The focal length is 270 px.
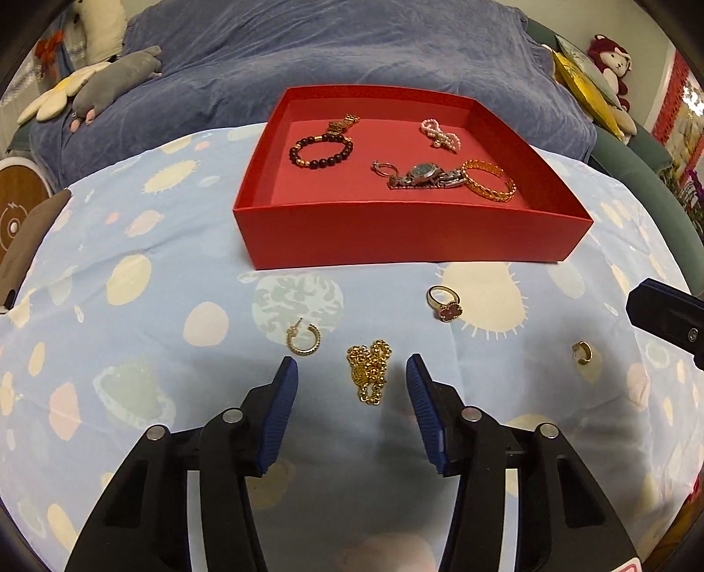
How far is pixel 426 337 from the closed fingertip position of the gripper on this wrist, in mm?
44

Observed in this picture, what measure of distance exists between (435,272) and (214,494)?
0.529ft

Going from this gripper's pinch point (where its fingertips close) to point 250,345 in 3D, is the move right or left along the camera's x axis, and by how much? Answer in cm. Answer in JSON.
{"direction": "left", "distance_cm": 5.4}

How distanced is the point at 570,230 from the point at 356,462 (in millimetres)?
199

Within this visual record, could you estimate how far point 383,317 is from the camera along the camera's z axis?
14.9 cm

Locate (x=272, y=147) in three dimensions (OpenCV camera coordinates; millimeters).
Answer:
(-68, -123, 195)

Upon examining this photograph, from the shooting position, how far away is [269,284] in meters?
0.155

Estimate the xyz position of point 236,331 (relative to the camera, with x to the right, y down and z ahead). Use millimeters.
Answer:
(-64, 20, 139)

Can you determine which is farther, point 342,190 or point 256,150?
point 342,190

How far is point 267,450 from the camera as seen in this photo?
0.227 ft

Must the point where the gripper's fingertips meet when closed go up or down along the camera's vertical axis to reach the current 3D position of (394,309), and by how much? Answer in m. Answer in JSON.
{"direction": "up", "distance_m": 0.027}

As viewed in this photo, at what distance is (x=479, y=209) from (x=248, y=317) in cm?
14.0

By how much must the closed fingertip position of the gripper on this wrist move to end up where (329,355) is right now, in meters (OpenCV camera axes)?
(-0.012, -0.005, 0.006)

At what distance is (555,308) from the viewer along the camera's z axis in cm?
16.0

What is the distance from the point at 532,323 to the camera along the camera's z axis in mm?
152

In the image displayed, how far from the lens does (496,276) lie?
0.555ft

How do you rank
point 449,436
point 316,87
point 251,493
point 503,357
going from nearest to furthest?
point 449,436
point 251,493
point 503,357
point 316,87

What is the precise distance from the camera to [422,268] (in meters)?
0.168

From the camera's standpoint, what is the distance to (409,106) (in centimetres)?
27.5

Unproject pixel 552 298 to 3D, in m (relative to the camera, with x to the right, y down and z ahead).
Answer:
(0.148, 0.002, 0.165)

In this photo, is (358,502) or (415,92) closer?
(358,502)

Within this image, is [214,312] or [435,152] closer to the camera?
[214,312]

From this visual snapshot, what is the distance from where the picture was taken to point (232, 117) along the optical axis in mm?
568

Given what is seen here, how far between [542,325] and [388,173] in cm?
17.7

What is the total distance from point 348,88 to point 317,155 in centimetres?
11.3

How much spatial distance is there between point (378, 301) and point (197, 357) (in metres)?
0.107

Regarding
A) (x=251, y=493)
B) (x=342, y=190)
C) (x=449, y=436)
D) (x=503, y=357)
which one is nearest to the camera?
(x=449, y=436)
